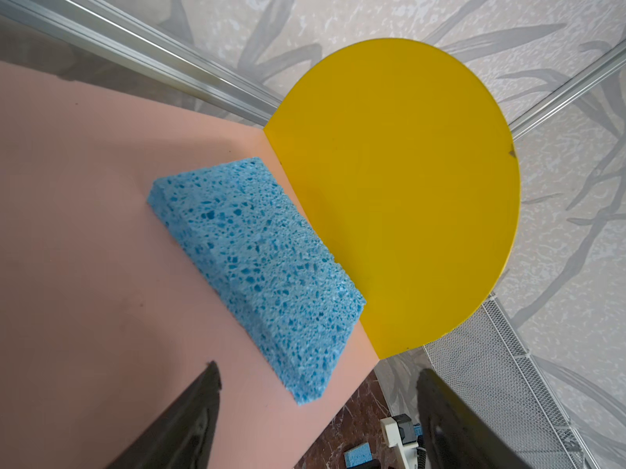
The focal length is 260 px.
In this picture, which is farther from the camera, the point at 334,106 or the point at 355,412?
the point at 355,412

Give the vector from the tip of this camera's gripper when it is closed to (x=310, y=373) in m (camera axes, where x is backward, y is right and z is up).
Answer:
(-0.030, -0.002, -0.011)

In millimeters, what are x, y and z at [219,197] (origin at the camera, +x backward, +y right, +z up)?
(-140, -49, 19)

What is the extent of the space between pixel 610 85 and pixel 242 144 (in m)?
0.76

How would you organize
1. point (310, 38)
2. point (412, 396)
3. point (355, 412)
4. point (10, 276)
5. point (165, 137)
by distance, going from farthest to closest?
point (412, 396), point (355, 412), point (310, 38), point (165, 137), point (10, 276)

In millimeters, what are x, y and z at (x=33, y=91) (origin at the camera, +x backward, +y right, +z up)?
(-119, -124, 60)

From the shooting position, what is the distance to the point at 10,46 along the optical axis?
21.4 cm

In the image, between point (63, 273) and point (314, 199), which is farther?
point (314, 199)

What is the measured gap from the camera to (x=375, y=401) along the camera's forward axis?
72.5 centimetres

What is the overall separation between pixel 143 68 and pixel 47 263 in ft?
0.67

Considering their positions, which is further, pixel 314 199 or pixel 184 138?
pixel 314 199

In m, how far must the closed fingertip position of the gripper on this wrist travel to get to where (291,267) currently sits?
0.07

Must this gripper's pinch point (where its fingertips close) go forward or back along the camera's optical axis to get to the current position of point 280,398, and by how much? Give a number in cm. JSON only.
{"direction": "forward", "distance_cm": 3.2}

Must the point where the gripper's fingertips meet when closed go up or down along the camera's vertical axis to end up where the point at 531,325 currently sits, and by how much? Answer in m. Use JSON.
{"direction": "down", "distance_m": 0.145}

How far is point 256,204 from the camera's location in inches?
6.11

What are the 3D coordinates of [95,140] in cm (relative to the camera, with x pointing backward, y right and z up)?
(-12.6, -10.3, 4.2)

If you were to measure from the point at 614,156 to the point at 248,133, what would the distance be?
2.379 feet

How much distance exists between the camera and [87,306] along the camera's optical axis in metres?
0.10

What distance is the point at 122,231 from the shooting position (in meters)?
0.12

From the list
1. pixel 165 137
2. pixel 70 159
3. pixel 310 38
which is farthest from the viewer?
pixel 310 38

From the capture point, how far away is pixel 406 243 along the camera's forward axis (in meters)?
0.17

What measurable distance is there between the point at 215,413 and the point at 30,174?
4.33 inches

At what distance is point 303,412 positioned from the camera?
13.1cm

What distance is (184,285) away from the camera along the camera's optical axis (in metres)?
0.12

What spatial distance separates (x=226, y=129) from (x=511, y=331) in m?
0.70

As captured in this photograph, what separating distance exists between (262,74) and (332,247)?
0.745 ft

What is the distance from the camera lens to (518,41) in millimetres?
405
